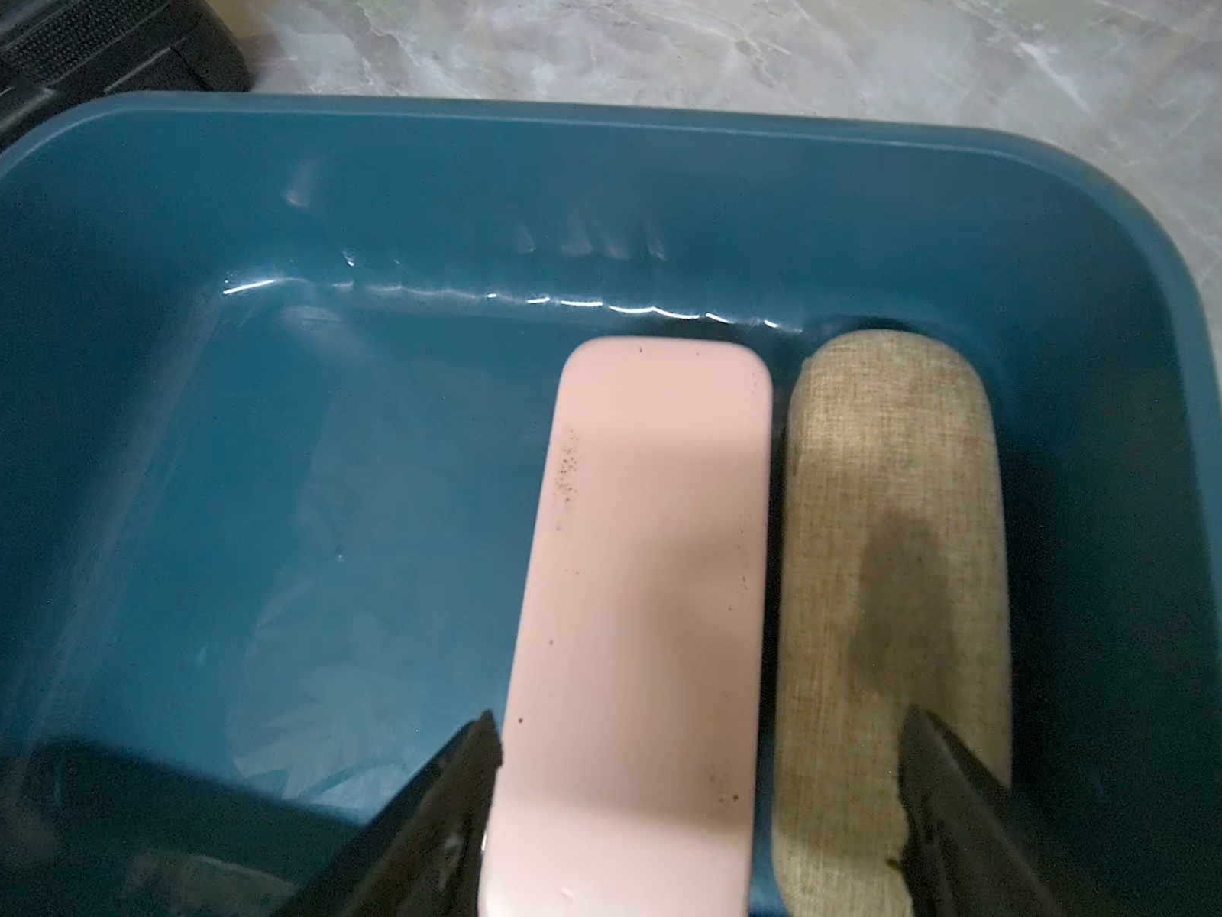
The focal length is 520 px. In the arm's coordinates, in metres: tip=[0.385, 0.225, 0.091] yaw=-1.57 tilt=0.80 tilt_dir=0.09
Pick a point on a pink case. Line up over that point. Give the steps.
Pink case: pixel (625, 785)
Where the gripper would land: (704, 720)
Offset right in the image ≈ -0.020 m
Offset up in the image ≈ -0.014 m
Image right, in the arm's axes = (cos(yaw), sin(yaw)) = (cos(-1.57), sin(-1.57)) = (0.001, -1.000)
Image up, in the arm's axes = (-sin(yaw), cos(yaw)) = (1.000, 0.001)
Move = offset right × image right + offset up × image up = -0.020 × (0.001, -1.000) + (-0.014) × (1.000, 0.001) = (-0.014, 0.020) m
Target = tip + move = (0.385, 0.225) + (-0.014, 0.020) = (0.371, 0.245) m
Distance to move = √((-0.014)² + 0.020²) = 0.024 m
Lined up before the move (within 0.02 m)? 0.024 ≥ 0.02, so no
